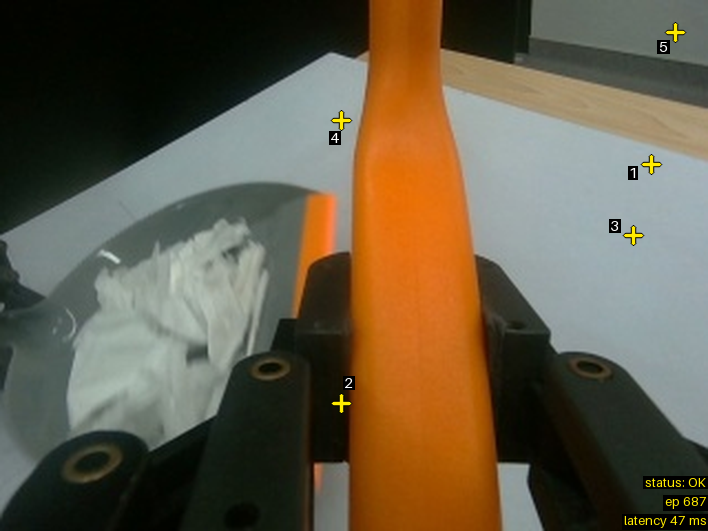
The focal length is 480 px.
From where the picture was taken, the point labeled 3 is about 0.291 m away.
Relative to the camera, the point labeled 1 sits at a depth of 0.331 m.
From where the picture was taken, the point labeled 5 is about 1.461 m away.
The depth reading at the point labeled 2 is 0.079 m.
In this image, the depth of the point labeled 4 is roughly 0.444 m.
